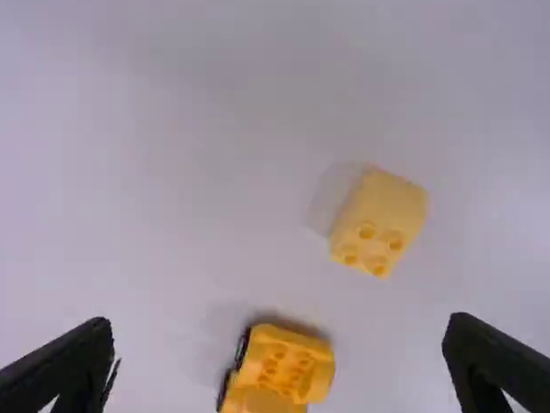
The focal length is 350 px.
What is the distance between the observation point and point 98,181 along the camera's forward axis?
19.1cm

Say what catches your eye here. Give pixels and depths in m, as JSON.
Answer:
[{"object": "loose yellow block", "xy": [377, 224], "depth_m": 0.167}]

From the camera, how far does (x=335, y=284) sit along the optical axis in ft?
0.691

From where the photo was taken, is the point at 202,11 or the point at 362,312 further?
the point at 362,312

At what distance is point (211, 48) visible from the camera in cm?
15.6

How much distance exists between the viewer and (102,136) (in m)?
0.179

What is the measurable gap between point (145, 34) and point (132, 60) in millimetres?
14

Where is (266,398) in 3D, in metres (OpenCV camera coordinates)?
(-0.005, 0.126, 0.228)

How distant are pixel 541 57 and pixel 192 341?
0.252m

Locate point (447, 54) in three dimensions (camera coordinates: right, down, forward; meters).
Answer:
(0.075, -0.065, 0.149)

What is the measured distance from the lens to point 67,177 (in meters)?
0.192

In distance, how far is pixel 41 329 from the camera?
9.83 inches

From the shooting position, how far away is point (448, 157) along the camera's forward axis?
6.69 inches

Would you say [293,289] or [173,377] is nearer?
[293,289]

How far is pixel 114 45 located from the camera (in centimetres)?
15.9

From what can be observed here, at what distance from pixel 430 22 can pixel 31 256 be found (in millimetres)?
255

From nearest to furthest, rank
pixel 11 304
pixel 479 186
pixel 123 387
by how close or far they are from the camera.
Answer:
pixel 479 186
pixel 11 304
pixel 123 387

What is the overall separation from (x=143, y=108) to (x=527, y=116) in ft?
0.592
